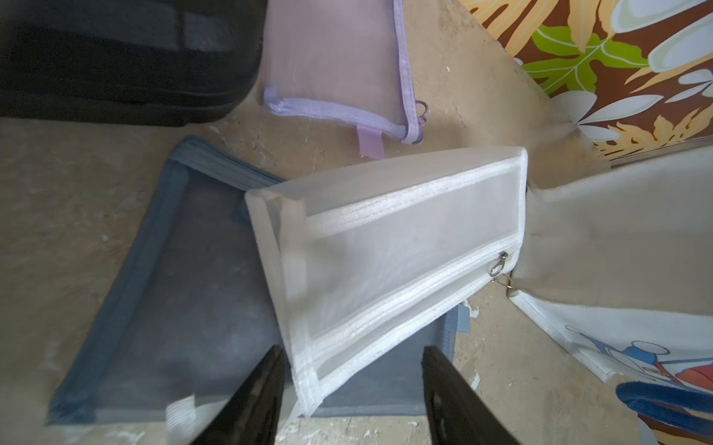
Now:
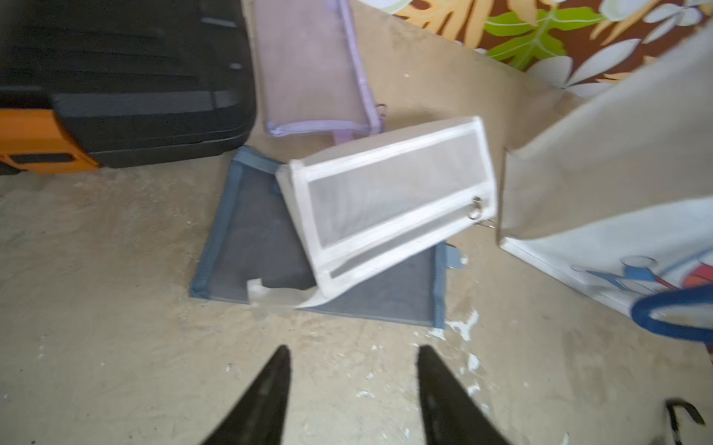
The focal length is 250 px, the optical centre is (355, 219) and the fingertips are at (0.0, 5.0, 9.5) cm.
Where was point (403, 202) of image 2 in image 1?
[427, 258]
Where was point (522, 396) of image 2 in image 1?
out of view
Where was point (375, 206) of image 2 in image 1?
[393, 266]
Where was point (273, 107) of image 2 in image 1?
[278, 67]
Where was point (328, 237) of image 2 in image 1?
[322, 321]
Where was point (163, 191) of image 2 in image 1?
[57, 173]
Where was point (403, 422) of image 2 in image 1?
out of view
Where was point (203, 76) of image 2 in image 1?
out of view
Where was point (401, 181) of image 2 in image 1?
[431, 229]
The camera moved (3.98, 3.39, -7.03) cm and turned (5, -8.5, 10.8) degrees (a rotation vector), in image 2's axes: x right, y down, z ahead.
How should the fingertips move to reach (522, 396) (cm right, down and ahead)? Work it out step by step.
Same point in image 1: out of view, so can't triangulate
Estimated depth: about 26.0 cm
Right of the camera: about 17.5 cm
Down from the camera: about 17.3 cm
Offset = (right, down, depth) - fingertips = (17.5, 17.3, 26.0) - (0.0, 5.0, 9.5) = (17.5, 12.3, 16.5) cm
Is that point where the fingertips would close? no
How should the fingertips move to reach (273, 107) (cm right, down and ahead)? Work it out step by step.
Same point in image 1: (278, 67)
Lens distortion: small
Corrected for the turn = (278, 67) rotated by (-5, 8.5, -10.8) degrees = (297, 113)
Parallax in x = 297 - 273 = 24 px
Pixels from centre = 297 - 355 = -58 px
Depth = (focal length * move right - pixels from centre * move ahead) / parallax = (250 * 3.98 - (-58) * (-7.03)) / 24 = (995 - 407.74) / 24 = 587.26 / 24 = 24.5 cm
Right of the camera: about -8.0 cm
Down from the camera: about -10.3 cm
Offset = (right, down, depth) - fingertips = (-8.0, -10.3, 24.5) - (0.0, 5.0, 9.5) = (-8.0, -15.3, 15.0) cm
Is that point where the fingertips would close? no
